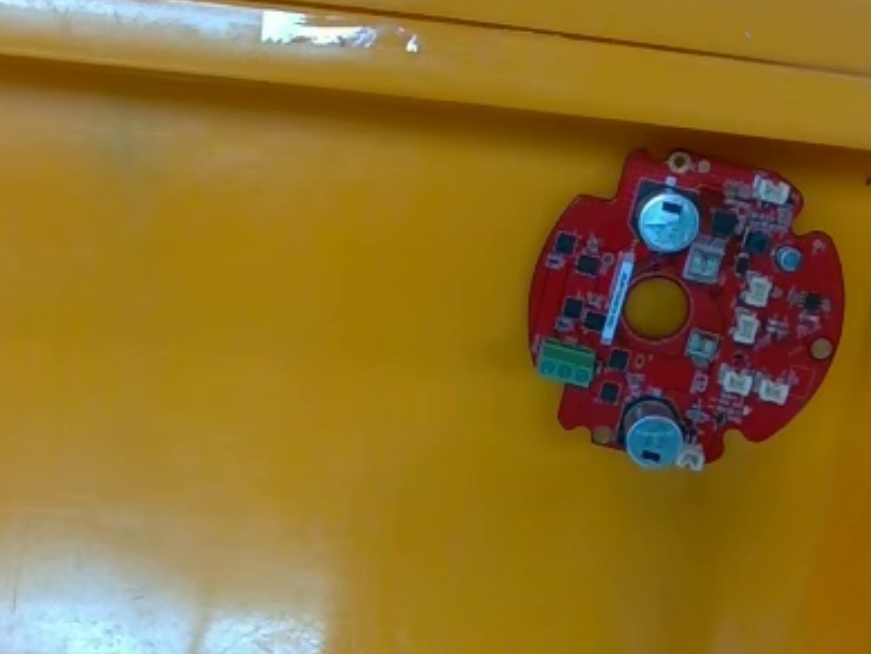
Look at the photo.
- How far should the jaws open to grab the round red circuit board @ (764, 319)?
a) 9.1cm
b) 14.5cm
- a)
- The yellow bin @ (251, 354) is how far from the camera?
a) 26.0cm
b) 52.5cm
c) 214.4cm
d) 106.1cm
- a)
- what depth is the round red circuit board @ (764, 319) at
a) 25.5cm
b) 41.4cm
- a)
